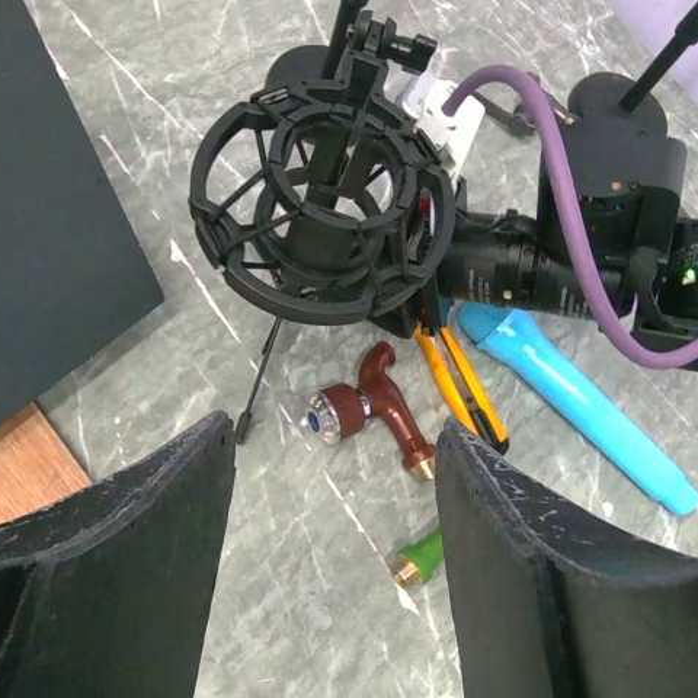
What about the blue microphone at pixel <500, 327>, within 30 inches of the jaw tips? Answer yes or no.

Yes.

